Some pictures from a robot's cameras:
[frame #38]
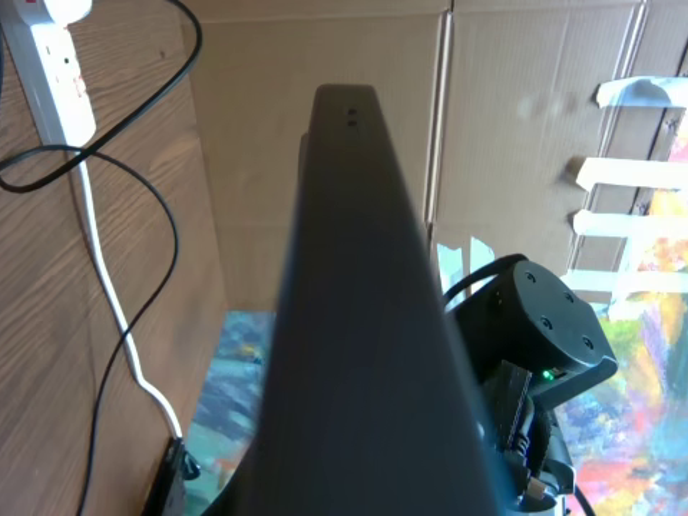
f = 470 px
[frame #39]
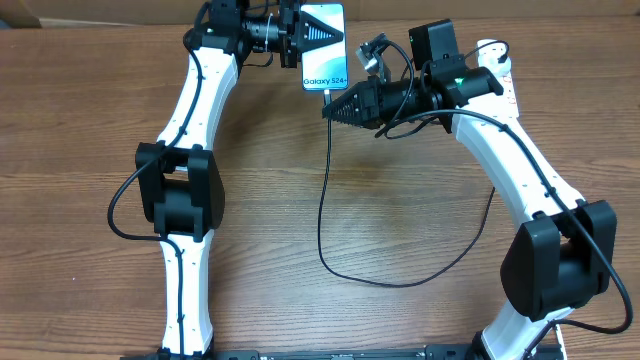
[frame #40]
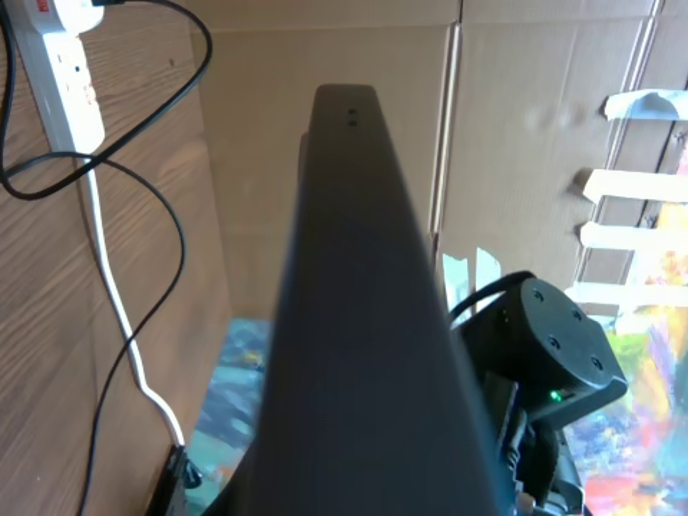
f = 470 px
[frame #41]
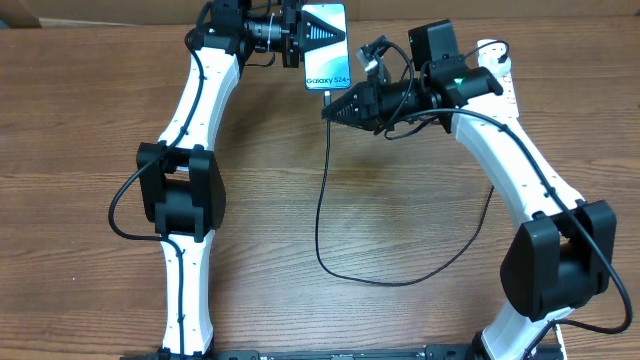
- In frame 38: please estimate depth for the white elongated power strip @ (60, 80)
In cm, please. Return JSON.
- {"estimate_cm": 38.2}
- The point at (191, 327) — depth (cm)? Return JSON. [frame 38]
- {"estimate_cm": 78.6}
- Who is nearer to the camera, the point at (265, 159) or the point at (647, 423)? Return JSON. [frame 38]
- {"estimate": "point at (265, 159)"}
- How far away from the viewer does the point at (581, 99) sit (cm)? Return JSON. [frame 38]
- {"estimate_cm": 85.1}
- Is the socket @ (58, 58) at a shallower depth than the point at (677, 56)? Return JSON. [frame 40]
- {"estimate": true}
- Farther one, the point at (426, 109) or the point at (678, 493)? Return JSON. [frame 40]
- {"estimate": "point at (678, 493)"}
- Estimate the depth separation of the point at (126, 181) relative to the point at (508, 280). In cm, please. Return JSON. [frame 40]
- {"estimate_cm": 29.0}
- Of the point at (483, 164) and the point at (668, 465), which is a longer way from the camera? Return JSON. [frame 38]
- {"estimate": "point at (668, 465)"}
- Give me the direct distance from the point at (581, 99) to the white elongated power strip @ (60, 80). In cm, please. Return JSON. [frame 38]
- {"estimate_cm": 82.2}
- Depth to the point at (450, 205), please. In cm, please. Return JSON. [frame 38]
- {"estimate_cm": 95.5}
